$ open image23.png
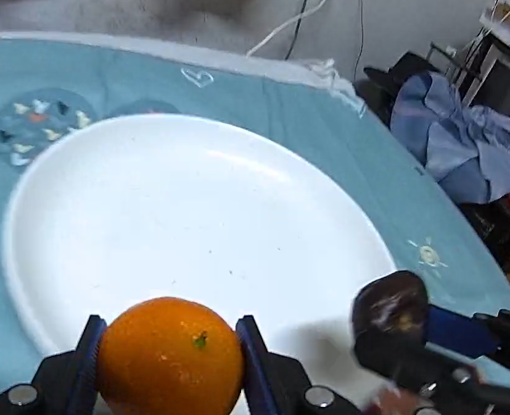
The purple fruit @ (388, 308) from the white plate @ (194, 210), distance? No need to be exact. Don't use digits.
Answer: sixteen centimetres
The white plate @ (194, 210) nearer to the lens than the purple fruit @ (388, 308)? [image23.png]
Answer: no
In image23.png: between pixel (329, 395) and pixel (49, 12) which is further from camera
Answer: pixel (49, 12)
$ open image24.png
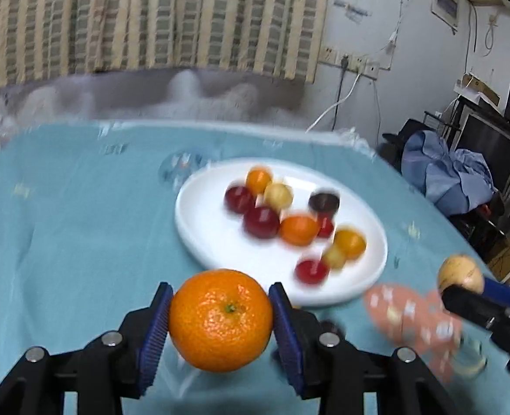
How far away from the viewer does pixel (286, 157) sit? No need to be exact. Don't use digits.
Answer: fifty-two centimetres
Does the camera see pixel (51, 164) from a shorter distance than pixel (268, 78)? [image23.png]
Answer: yes
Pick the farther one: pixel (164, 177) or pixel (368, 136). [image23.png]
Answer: pixel (368, 136)
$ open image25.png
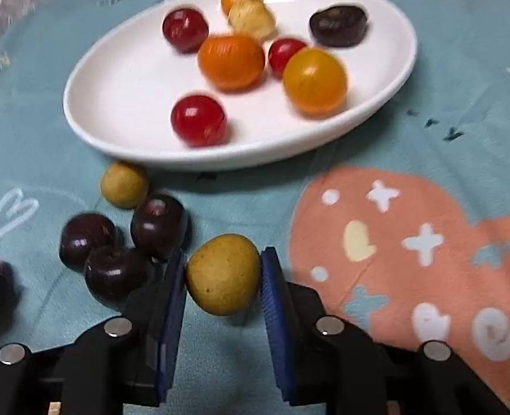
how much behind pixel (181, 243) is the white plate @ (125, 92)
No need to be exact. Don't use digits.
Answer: nine centimetres
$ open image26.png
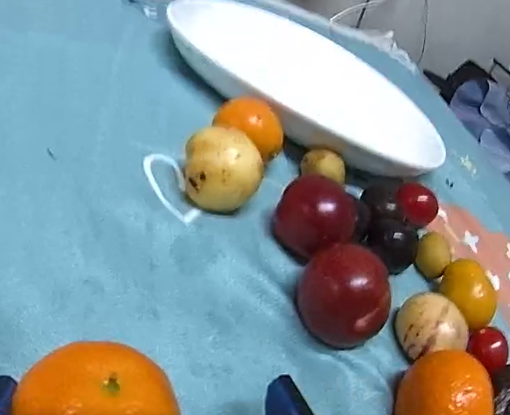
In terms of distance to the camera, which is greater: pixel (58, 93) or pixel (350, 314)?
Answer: pixel (58, 93)
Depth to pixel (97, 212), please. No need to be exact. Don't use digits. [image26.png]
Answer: sixteen centimetres
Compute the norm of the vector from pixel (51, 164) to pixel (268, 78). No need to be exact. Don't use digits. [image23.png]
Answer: thirty-seven centimetres
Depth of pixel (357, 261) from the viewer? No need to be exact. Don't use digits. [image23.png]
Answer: twenty-eight centimetres
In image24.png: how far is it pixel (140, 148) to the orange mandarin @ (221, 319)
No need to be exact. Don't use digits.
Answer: forty-two centimetres
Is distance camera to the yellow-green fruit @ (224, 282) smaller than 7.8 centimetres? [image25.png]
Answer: no
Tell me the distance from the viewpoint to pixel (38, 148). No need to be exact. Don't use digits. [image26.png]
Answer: seventeen centimetres
